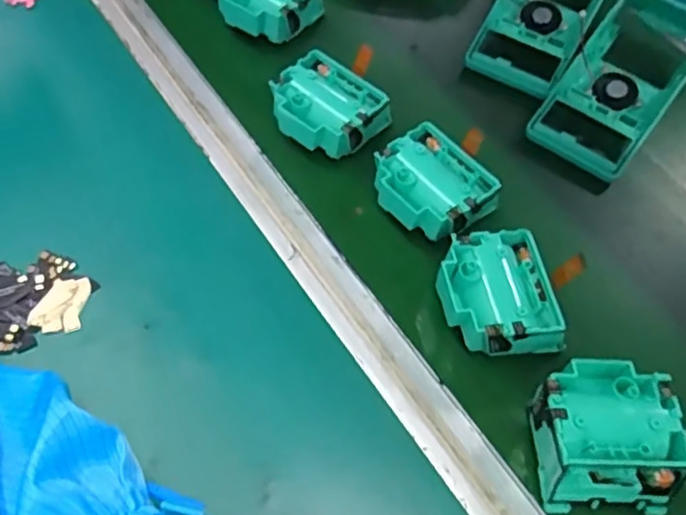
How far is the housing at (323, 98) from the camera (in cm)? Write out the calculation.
Edge pixels: (280, 73), (375, 136)
True size ≈ 8.7 cm
Size in pixels = √((375 - 280)² + (136 - 73)²) = 114 px
Focal length ≈ 640 px
Distance from the camera = focal length · true size / size in pixels = 640 · 8.7 / 114 = 48.8 cm
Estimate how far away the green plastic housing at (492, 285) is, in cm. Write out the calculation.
Edge pixels: (436, 292), (554, 292)
True size ≈ 7.6 cm
Size in pixels = 554 - 436 = 118 px
Distance from the camera = focal length · true size / size in pixels = 640 · 7.6 / 118 = 41.2 cm
